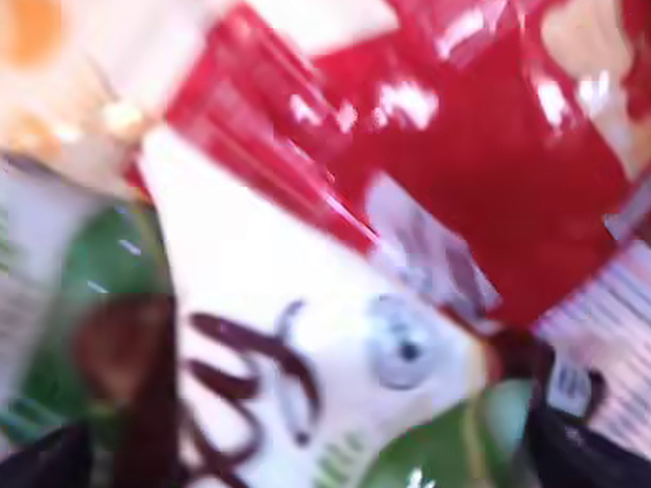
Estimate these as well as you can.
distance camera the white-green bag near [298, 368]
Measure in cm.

I'd say 10.6 cm.

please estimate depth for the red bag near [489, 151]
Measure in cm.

It's about 14.9 cm away.

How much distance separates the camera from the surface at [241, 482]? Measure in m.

The surface at [241, 482] sits about 0.105 m away.

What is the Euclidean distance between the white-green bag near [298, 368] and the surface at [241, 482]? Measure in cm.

About 1.8 cm, straight-line.

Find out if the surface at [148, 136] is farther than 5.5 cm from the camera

yes

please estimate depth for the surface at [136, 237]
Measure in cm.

13.5 cm from the camera.

